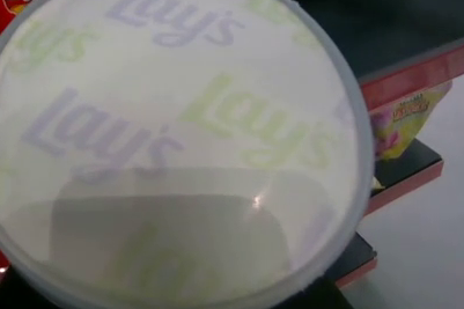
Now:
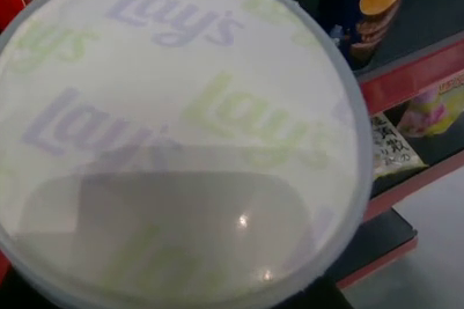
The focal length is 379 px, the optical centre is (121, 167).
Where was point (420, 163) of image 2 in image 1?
[377, 185]
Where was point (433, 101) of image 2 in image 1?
[388, 127]
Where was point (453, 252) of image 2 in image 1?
[408, 273]
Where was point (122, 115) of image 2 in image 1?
moved
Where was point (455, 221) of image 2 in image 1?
[410, 243]
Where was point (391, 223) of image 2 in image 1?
[352, 244]
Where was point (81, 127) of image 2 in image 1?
moved
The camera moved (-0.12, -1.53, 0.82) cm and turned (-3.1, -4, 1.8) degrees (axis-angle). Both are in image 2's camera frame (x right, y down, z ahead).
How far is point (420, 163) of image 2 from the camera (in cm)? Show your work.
Same point in image 1: (377, 185)
Lens distortion: too large to triangulate
Depth ≈ 77.0 cm
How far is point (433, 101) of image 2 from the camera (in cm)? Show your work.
Same point in image 1: (388, 127)
Lens distortion: too large to triangulate
Depth ≈ 75.0 cm
